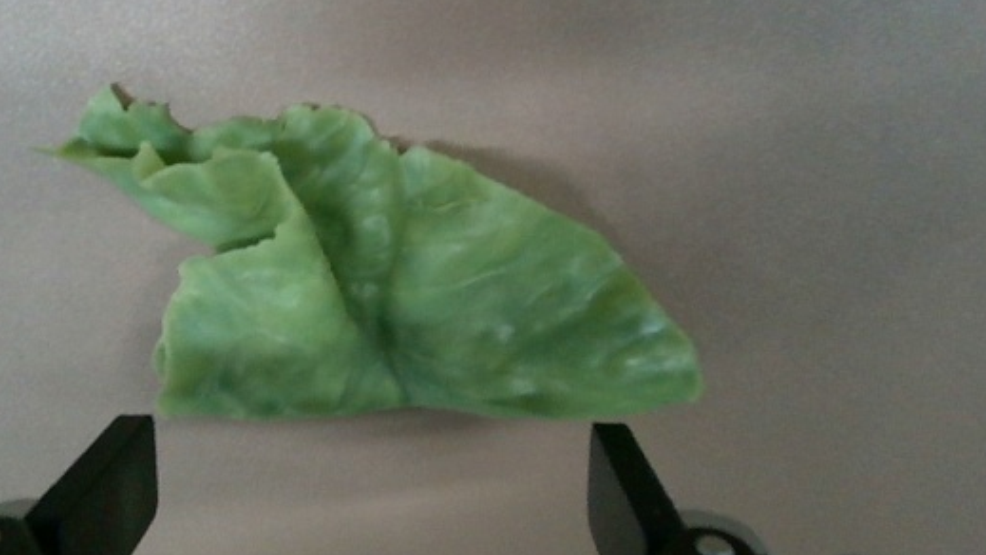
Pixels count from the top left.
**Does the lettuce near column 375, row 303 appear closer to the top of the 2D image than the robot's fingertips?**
Yes.

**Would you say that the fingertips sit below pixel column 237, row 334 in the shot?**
Yes.

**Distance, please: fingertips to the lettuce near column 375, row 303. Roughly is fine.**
Roughly 4 centimetres.

